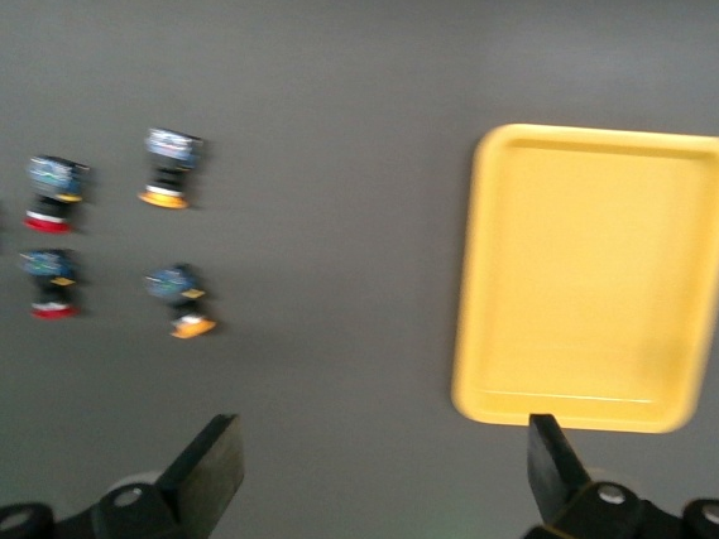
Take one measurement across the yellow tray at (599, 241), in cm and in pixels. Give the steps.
Real span ≈ 33.1 cm
Edges: (585, 426), (614, 131)
Span in pixels = √((614 - 585)² + (426 - 131)²) = 296 px
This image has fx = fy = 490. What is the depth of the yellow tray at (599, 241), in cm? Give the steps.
Distance = focal length · real span / span in pixels = 490 · 33.1 / 296 = 54.8 cm
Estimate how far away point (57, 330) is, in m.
0.57
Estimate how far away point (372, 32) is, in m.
0.48
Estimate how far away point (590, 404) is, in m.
0.57
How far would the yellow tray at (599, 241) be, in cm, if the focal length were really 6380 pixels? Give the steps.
Distance = focal length · real span / span in pixels = 6380 · 33.1 / 296 = 713.4 cm
